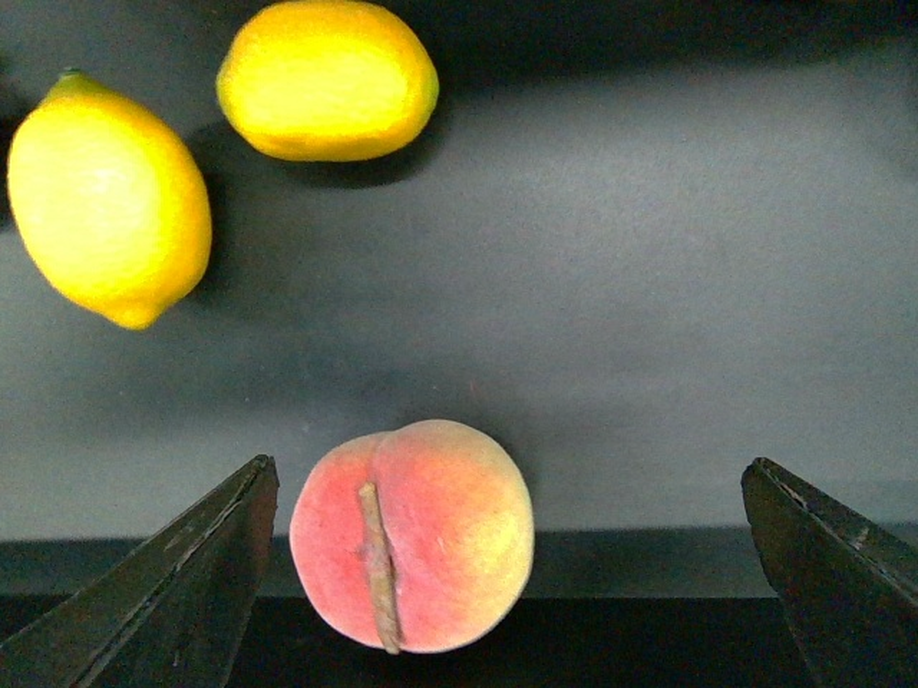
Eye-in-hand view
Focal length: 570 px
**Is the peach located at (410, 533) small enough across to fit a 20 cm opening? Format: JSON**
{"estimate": true}

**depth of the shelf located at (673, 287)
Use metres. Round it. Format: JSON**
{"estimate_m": 0.22}

